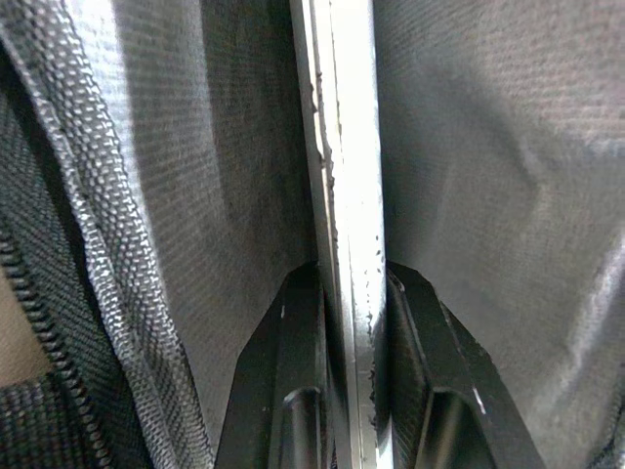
Distance from camera to point (143, 394): does it exceed 5 cm?
Yep
The laptop at (348, 194) is less than 4 cm from camera, true?
Nope
Is the gap between the camera and point (58, 366) smaller than 4 cm?
Nope
How far does point (174, 52) lie from the point of view of this shot, in cm?
Roughly 7.2 cm from the viewpoint.
Distance of the laptop at (348, 194) relative to point (303, 26), in cm?
Estimated: 2.8 cm.
Point (172, 235) vs point (303, 26): is the first one farther from the camera?
Yep
What's the distance from my viewpoint to point (124, 364), in cm?
7.2 cm or so.
i need the depth for point (365, 179)
[cm]
About 6.7 cm.
